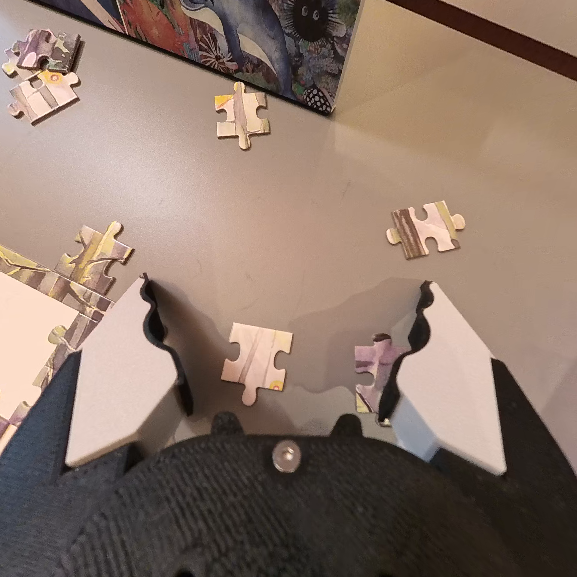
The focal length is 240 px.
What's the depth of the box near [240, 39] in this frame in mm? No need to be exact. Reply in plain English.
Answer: Close to 145 mm.
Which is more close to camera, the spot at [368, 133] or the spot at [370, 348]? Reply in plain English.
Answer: It's the spot at [370, 348].
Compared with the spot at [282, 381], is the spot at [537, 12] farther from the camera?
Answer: yes
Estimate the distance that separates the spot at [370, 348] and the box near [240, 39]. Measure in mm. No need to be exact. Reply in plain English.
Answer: 197 mm
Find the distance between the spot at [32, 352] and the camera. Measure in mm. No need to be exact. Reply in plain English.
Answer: The camera is 132 mm from the spot at [32, 352].
